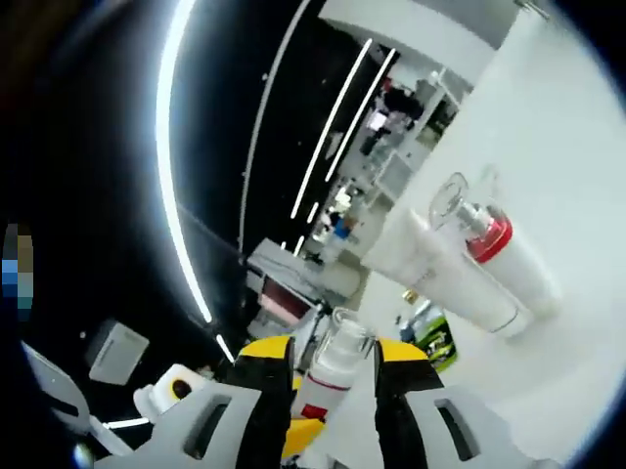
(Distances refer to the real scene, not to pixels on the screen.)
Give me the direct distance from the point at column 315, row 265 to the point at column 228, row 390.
443.4 centimeters
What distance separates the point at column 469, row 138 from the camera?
47.5 centimeters
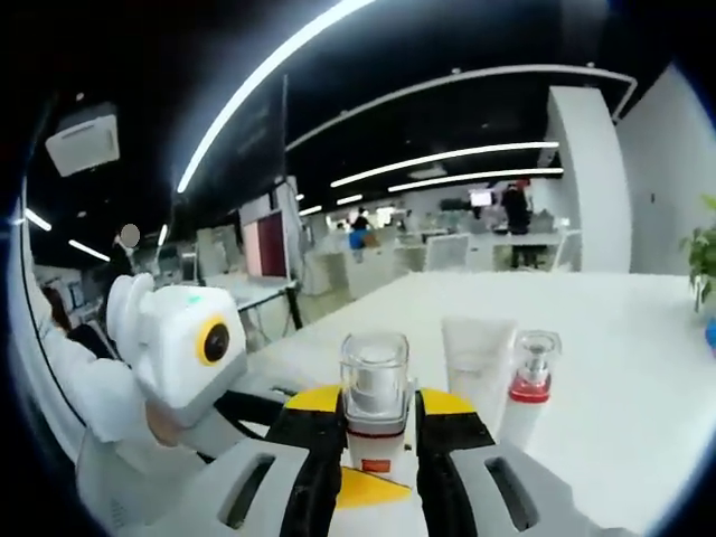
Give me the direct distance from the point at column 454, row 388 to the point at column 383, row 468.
10.3 centimeters
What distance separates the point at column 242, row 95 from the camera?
138.7 centimeters
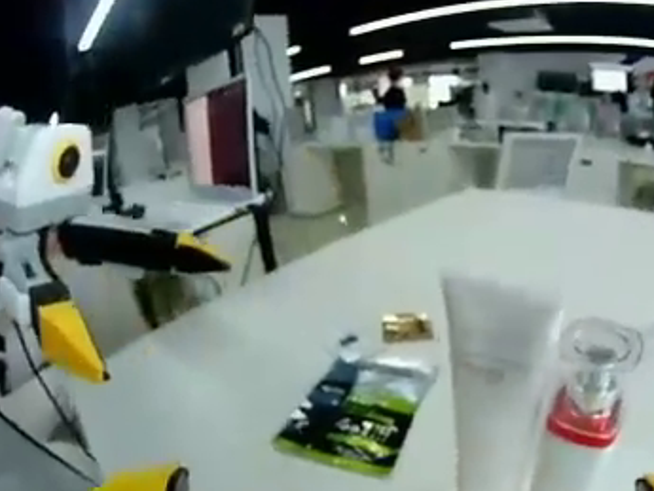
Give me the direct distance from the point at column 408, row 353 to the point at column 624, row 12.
535.8 centimeters
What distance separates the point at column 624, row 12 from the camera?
326.8 centimeters
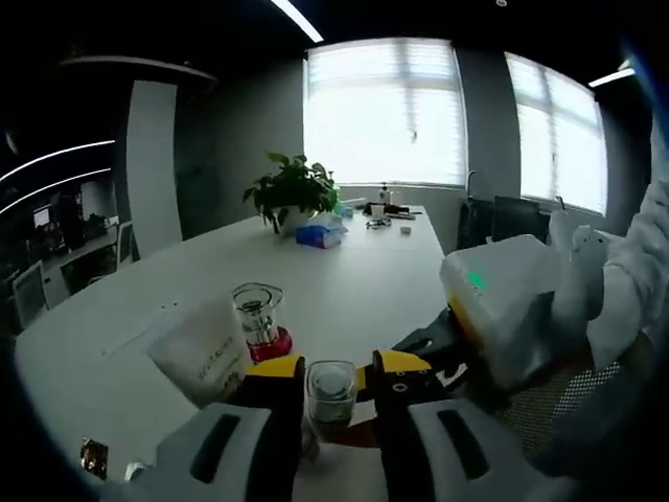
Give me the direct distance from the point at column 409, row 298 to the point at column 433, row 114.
224.6 centimeters
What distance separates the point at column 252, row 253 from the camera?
72.6 centimeters
